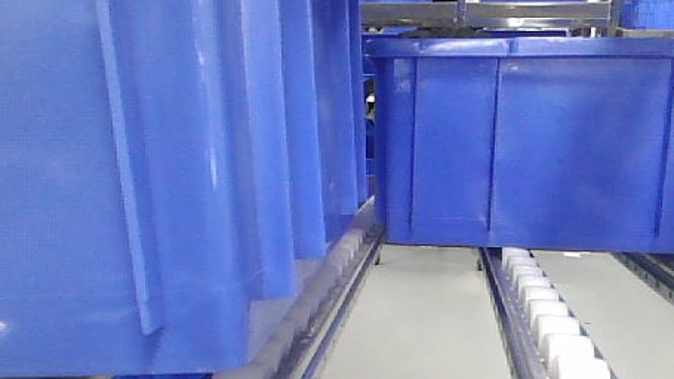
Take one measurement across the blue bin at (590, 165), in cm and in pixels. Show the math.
Physical size ~ 16.6 cm
Edges: (589, 247), (592, 40)
Size in the image = sqrt((592 - 589)**2 + (247 - 40)**2) = 207 px
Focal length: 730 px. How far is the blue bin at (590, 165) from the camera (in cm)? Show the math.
Depth = focal length * physical size / size in the image = 730 * 16.6 / 207 = 58.5 cm
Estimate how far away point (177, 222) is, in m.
0.232
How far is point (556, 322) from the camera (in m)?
0.424
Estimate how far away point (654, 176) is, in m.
0.584
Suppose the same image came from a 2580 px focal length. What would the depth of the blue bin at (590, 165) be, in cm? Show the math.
Depth = focal length * physical size / size in the image = 2580 * 16.6 / 207 = 206.9 cm
